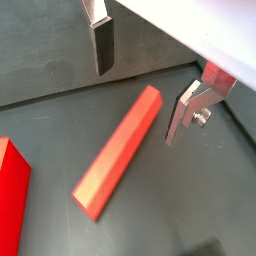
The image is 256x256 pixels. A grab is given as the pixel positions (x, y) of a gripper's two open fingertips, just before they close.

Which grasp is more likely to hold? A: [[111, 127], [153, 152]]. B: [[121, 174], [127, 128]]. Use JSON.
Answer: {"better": "A", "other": "too_narrow"}

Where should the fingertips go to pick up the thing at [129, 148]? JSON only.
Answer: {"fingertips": [[106, 140], [144, 159]]}

